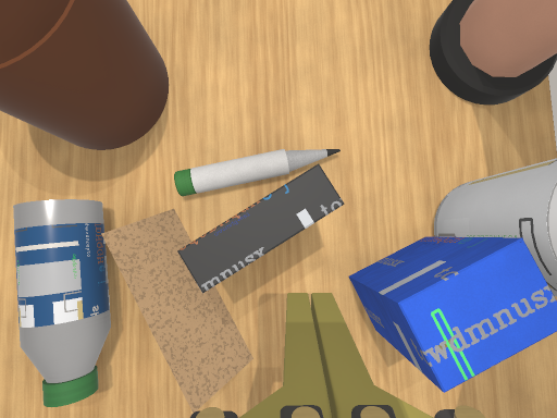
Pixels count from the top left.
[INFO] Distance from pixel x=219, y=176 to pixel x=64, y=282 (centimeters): 11.4 centimetres
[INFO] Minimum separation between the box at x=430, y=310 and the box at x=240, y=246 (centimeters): 5.0 centimetres
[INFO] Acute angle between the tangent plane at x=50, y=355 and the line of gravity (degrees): 63°
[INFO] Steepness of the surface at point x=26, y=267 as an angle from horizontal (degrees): 18°
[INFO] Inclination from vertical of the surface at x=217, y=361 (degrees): 47°
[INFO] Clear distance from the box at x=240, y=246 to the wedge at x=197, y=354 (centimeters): 1.4 centimetres
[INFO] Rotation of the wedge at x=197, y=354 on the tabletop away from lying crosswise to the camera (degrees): 61°
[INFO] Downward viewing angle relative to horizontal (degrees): 85°
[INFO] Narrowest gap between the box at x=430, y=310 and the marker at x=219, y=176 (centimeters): 8.5 centimetres
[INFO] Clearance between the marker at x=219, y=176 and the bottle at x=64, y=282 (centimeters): 5.1 centimetres
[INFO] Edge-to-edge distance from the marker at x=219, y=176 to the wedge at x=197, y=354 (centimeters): 1.3 centimetres
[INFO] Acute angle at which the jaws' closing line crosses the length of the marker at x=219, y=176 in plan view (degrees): 12°
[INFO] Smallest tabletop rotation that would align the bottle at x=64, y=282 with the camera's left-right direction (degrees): 84°
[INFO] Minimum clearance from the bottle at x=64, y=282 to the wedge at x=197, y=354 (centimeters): 0.7 centimetres
